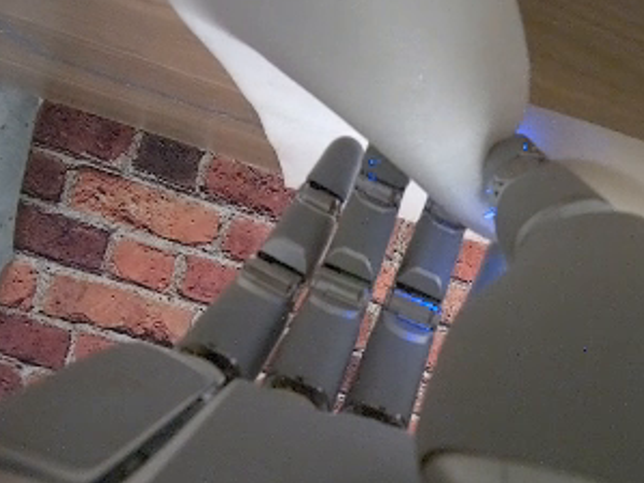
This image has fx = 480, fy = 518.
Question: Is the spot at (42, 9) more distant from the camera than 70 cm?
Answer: no

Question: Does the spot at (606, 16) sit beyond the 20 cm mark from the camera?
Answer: no

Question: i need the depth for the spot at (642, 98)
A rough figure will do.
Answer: 19 cm

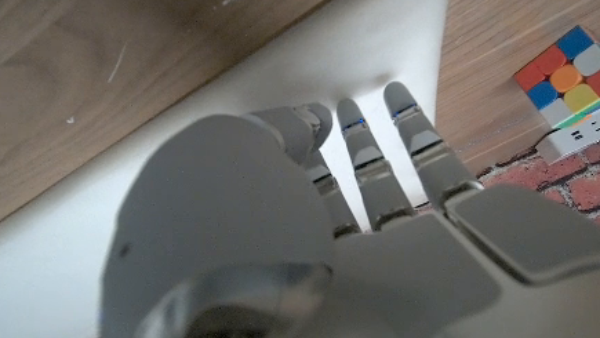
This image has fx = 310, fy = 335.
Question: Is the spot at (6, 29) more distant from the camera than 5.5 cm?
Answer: yes

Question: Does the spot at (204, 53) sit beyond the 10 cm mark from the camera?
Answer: yes

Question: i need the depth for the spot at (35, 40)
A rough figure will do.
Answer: 10 cm

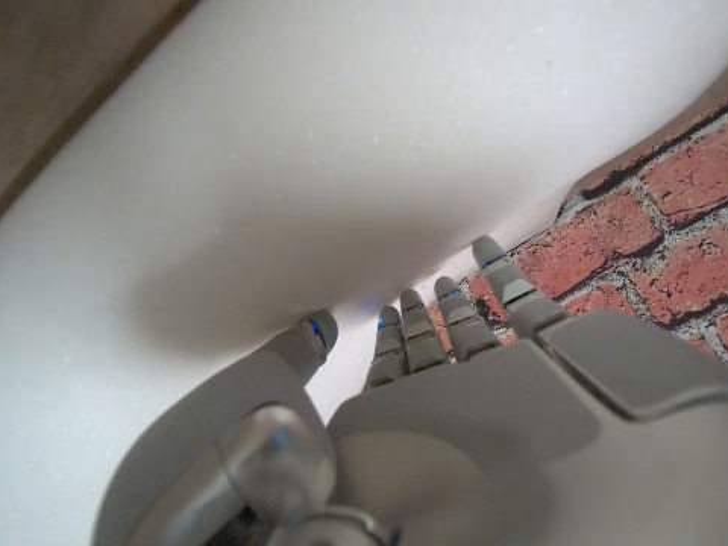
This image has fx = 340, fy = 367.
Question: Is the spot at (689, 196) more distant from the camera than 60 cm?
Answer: no

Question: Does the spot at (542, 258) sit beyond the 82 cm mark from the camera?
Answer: no

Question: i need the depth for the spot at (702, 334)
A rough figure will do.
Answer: 28 cm

